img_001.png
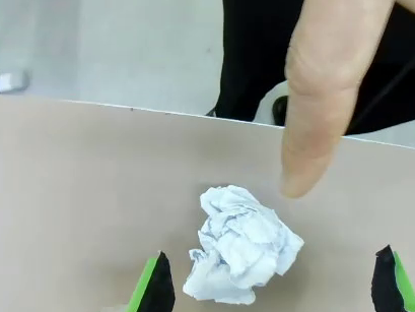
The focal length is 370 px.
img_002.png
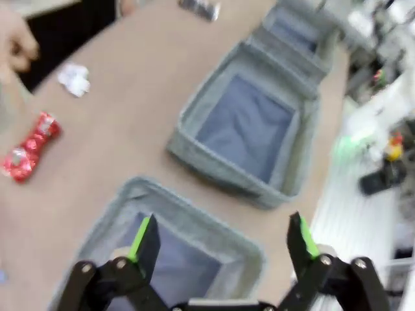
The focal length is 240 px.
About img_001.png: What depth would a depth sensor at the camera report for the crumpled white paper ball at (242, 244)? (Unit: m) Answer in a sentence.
Its depth is about 0.155 meters.
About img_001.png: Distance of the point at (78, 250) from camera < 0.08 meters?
nope
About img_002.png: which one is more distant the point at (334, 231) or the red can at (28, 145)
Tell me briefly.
The point at (334, 231).
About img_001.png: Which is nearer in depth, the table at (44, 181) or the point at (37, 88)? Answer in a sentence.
It's the table at (44, 181).
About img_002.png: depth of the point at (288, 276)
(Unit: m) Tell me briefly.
Somewhere near 0.371 meters.
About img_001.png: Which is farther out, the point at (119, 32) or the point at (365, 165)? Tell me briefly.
The point at (119, 32).
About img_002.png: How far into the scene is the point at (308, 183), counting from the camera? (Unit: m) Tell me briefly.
Somewhere near 0.453 meters.
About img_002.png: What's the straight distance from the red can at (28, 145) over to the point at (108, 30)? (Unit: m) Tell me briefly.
Somewhere around 0.327 meters.
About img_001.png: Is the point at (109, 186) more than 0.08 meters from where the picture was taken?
yep
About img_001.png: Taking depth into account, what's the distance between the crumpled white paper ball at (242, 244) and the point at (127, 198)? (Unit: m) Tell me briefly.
Somewhere around 0.068 meters.
